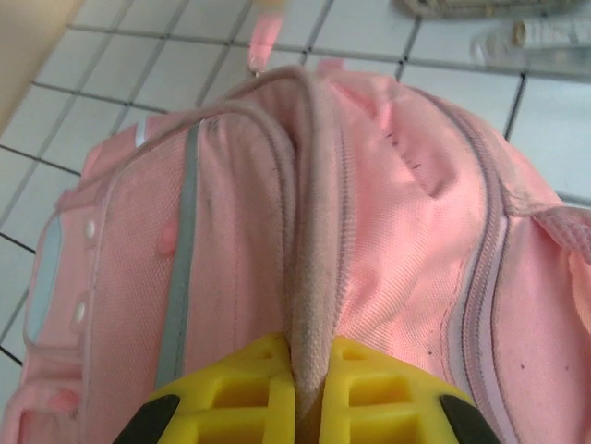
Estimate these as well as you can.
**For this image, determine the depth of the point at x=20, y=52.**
Approximately 49.6 centimeters

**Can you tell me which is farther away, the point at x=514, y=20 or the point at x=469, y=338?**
The point at x=514, y=20

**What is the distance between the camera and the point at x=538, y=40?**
Approximately 28.3 centimeters

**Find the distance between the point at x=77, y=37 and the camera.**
Approximately 51.6 centimeters

